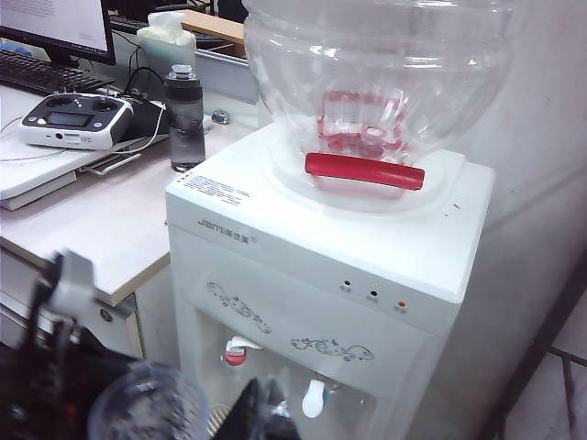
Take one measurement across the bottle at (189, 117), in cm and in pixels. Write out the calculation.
Real size ≈ 6.9 cm
Opposite edges: (167, 119), (203, 116)
Size in pixels = √((203 − 167)² + (119 − 116)²) = 36 px
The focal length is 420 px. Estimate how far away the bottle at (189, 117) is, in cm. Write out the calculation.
Distance = focal length × real size / size in pixels = 420 × 6.9 / 36 = 80.5 cm
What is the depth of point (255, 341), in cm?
46.1
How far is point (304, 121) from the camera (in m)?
0.37
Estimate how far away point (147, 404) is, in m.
0.34
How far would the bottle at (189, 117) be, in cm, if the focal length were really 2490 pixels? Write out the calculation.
Distance = focal length × real size / size in pixels = 2490 × 6.9 / 36 = 477.2 cm
